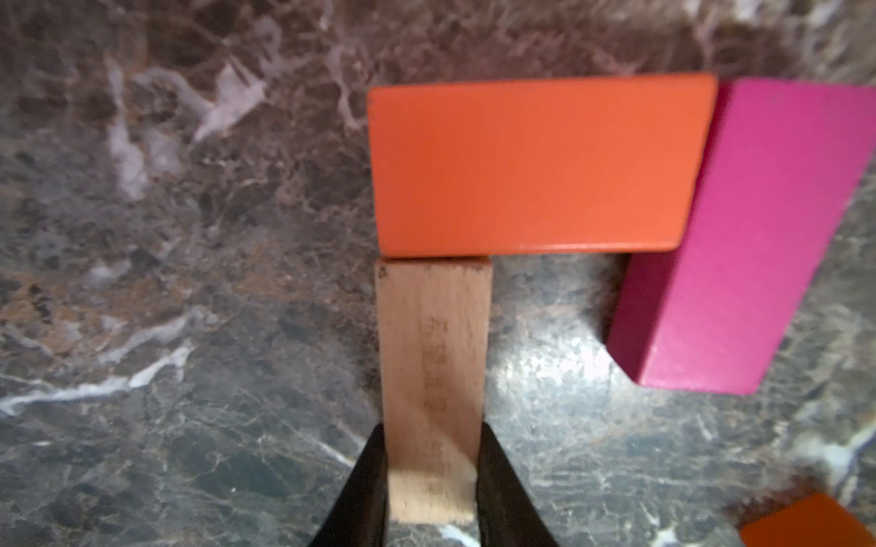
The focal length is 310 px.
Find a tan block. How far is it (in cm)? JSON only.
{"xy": [434, 359], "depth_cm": 7.0}
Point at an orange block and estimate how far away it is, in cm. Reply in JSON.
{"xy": [535, 166], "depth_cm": 5.6}
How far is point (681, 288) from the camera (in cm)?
6.3
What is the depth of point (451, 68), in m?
0.064
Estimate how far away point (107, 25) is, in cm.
6.4
